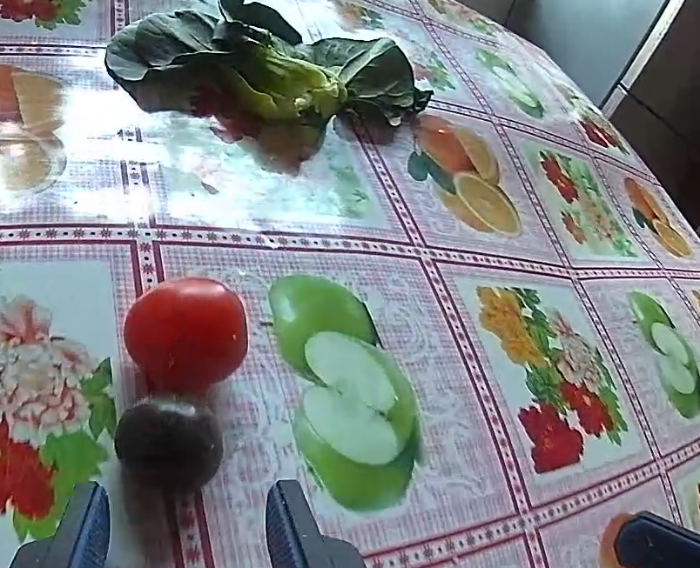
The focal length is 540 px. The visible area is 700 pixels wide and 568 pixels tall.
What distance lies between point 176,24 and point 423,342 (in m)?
0.203

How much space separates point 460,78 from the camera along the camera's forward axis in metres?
0.377

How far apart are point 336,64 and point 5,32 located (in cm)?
18.1

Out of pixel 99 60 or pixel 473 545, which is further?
pixel 99 60

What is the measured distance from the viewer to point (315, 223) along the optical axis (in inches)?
8.72

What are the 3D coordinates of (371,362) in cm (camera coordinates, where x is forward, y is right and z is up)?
(18.9, 0.8, -2.7)

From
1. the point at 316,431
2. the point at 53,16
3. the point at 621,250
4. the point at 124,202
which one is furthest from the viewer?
the point at 621,250

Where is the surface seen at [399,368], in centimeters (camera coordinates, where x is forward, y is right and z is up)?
(19.3, 1.8, -3.0)

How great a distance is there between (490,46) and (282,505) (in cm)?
46.1

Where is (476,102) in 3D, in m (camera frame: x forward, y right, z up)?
(0.368, 0.098, 0.130)

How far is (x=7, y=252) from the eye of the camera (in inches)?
5.80

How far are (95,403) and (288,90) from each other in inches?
6.75

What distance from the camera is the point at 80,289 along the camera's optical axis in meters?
0.152

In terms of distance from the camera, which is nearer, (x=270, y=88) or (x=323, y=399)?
(x=323, y=399)

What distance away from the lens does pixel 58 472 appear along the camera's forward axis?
0.115 metres

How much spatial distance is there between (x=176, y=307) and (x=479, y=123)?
0.927ft

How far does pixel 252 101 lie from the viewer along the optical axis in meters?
0.239

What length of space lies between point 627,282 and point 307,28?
0.261 m

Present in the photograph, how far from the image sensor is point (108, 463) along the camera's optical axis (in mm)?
123

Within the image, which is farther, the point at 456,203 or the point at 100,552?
the point at 456,203

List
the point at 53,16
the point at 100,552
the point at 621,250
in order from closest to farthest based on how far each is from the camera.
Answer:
the point at 100,552, the point at 53,16, the point at 621,250

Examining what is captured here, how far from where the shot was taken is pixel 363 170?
0.263 meters

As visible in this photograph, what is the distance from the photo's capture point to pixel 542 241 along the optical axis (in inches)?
12.19
